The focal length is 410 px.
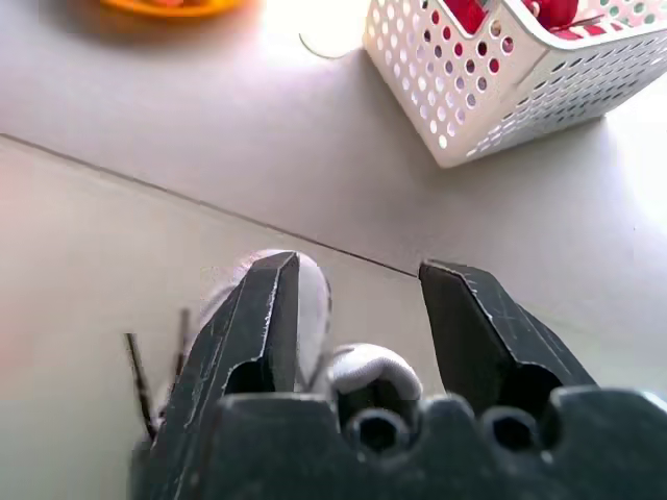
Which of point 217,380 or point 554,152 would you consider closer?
point 217,380

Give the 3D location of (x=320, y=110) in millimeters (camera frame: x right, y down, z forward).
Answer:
(-6, -110, 325)

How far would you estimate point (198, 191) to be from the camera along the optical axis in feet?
0.880

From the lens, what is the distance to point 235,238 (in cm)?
26.1

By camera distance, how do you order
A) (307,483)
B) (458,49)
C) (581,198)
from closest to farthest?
1. (307,483)
2. (458,49)
3. (581,198)

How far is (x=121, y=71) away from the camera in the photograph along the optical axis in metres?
0.293

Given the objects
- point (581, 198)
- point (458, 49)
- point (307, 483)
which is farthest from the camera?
point (581, 198)

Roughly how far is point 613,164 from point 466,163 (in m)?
0.158

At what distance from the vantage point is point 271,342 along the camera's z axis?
0.215 feet

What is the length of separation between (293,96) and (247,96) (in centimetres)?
3.6

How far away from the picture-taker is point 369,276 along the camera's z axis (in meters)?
0.270

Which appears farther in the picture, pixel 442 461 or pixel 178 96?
pixel 178 96

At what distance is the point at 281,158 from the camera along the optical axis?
29.7 centimetres

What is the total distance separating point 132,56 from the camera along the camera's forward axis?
301 mm

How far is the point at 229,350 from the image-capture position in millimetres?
63

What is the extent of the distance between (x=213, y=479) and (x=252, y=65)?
0.328 meters

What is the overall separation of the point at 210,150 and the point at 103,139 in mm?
68

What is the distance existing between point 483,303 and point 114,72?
31.4cm

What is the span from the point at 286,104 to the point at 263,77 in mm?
30

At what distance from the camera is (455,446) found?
55 millimetres

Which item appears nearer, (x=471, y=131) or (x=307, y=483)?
(x=307, y=483)

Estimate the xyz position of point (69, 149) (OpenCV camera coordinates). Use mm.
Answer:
(-164, -64, 258)

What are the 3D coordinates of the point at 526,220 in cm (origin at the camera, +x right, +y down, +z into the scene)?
(15.8, -2.3, 32.6)
